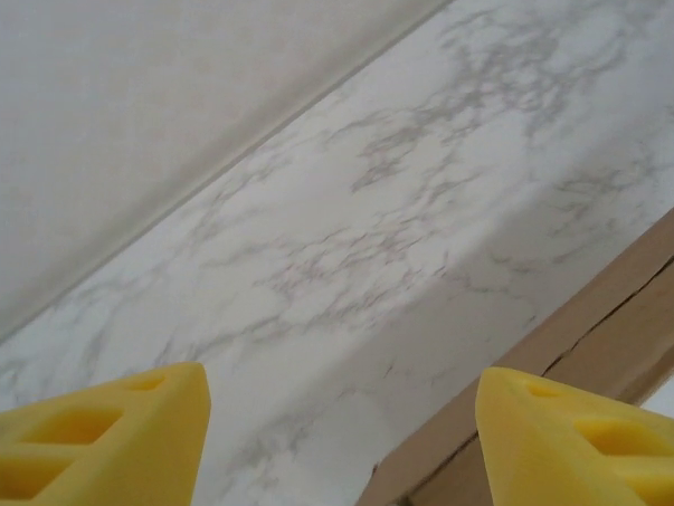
does the camera sit more than 63 centimetres from the spot at (182, 43)
Reply YES or NO.
NO
Can you tell how far the spot at (468, 132) is from the camera? Use centimetres.
I'd estimate 50.0 centimetres.
Compared to the spot at (415, 421), how much farther from the lens is the spot at (164, 105)? Use centimetres.
16.6 centimetres.
